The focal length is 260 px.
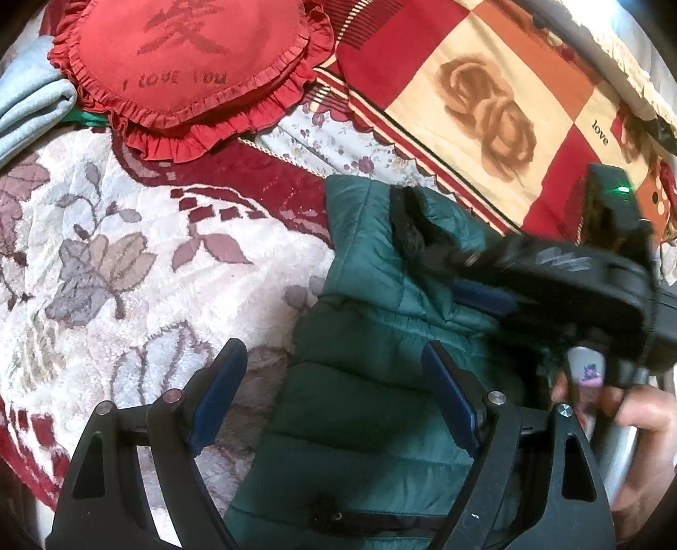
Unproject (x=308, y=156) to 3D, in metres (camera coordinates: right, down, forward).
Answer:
(-0.044, -0.176, 0.360)

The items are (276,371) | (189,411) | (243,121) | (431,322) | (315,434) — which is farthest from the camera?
(243,121)

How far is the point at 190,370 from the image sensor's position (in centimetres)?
14.8

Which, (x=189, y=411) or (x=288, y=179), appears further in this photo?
(x=288, y=179)

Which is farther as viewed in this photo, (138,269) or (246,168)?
(246,168)

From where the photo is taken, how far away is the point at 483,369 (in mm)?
190

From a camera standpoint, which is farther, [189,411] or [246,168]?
[246,168]

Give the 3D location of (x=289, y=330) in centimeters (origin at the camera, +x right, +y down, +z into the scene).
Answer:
(-3.5, 4.0, 18.4)

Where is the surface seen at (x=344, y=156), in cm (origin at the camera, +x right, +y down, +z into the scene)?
(0.8, -17.1, 35.4)

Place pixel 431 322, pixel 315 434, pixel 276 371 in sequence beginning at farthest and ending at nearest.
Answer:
pixel 431 322 > pixel 276 371 > pixel 315 434

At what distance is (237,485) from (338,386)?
0.292ft

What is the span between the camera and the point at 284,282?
0.21 meters

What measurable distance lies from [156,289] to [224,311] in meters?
0.07

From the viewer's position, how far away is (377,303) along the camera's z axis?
193mm

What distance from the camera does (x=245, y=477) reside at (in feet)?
0.35

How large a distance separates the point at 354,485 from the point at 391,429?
4.2 cm

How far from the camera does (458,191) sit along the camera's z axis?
352 mm

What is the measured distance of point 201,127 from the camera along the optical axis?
280mm

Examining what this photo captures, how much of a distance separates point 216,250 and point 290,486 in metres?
0.20

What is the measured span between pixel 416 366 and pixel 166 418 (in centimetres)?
15.9

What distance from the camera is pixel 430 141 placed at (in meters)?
0.33

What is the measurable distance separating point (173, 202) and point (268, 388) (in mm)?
242

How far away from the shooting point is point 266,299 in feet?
0.65
